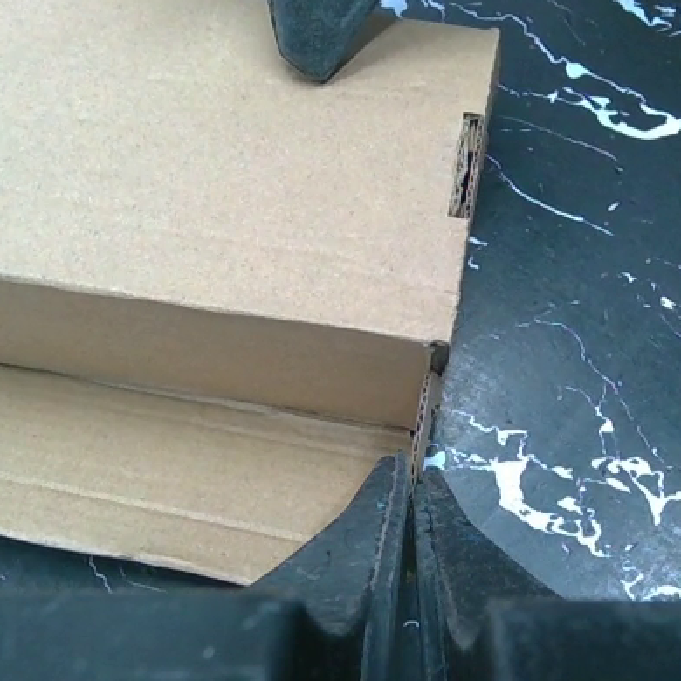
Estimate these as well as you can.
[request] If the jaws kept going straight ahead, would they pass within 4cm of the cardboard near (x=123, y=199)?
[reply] No
